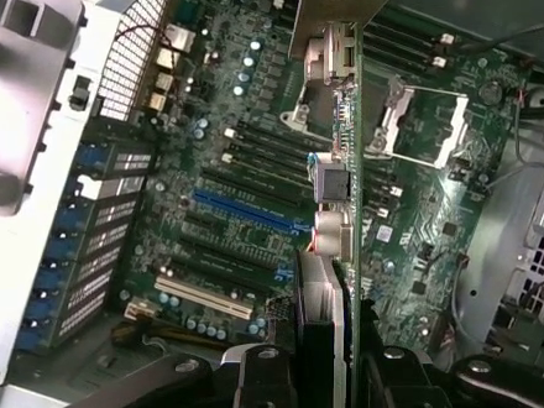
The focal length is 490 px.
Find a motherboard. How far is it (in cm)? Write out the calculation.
Pixel: (240, 118)
Edge pixels: (150, 119), (478, 216)
Size in the image = √((478 − 150)² + (216 − 119)²) = 342 px
Actual size ≈ 29.6 cm
Distance from the camera = focal length × actual size / size in the image = 490 × 29.6 / 342 = 42.4 cm
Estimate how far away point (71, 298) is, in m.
0.332
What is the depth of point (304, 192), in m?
0.420
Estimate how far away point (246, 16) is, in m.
0.418
